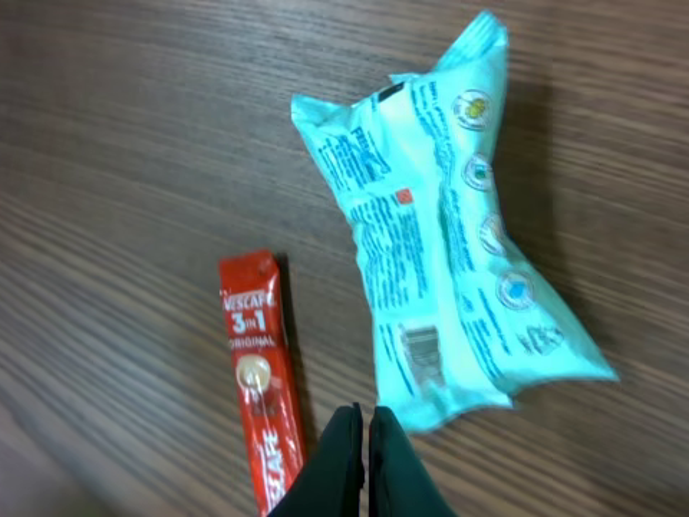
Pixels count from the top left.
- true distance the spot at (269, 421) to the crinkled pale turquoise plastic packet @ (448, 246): 11.9 cm
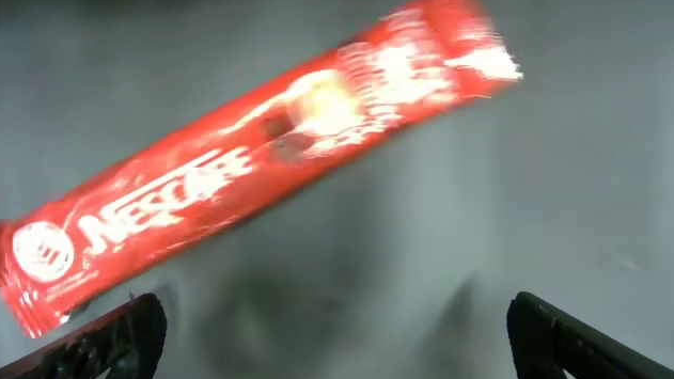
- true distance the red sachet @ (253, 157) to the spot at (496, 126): 7.6 cm
